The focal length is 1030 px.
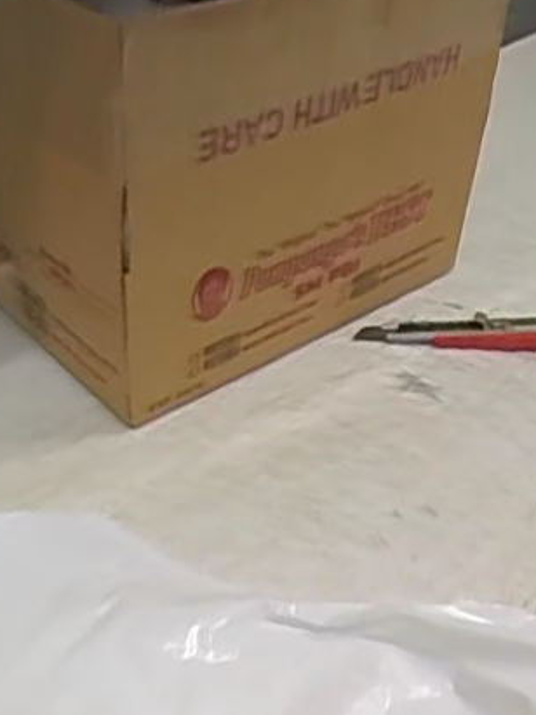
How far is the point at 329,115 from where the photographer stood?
711mm

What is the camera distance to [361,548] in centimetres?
66.3

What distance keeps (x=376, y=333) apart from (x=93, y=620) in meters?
0.35

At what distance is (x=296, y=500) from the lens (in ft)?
2.27

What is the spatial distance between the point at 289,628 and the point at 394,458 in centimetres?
18.7

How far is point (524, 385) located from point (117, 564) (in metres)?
0.36

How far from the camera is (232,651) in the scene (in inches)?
22.99

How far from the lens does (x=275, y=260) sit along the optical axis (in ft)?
2.41

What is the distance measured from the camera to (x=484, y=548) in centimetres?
65.8

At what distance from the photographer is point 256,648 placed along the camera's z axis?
58.6 centimetres

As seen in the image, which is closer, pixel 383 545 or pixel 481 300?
pixel 383 545

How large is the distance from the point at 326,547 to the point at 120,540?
0.433 feet

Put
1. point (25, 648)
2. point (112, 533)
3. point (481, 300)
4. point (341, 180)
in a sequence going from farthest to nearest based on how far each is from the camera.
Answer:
point (481, 300)
point (341, 180)
point (112, 533)
point (25, 648)

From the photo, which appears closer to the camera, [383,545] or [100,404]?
[383,545]

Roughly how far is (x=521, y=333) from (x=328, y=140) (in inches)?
9.56

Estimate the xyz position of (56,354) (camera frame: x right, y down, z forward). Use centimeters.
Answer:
(-15.9, -0.2, 77.9)

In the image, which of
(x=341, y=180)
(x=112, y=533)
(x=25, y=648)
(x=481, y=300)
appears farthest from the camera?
(x=481, y=300)

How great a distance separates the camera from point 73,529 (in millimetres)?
647

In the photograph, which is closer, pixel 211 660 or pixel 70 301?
pixel 211 660

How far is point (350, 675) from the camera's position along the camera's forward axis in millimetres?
578

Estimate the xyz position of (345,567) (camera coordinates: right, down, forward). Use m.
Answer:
(0.049, 0.134, 0.645)

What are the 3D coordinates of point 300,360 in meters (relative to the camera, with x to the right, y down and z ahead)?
(0.025, 0.003, 0.801)

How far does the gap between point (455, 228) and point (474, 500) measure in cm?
27.4
